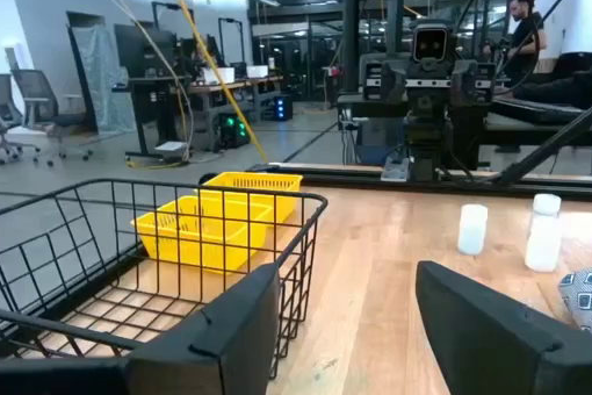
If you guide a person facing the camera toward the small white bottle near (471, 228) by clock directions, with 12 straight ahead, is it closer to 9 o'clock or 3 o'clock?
9 o'clock

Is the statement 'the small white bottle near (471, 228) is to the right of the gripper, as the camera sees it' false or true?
True

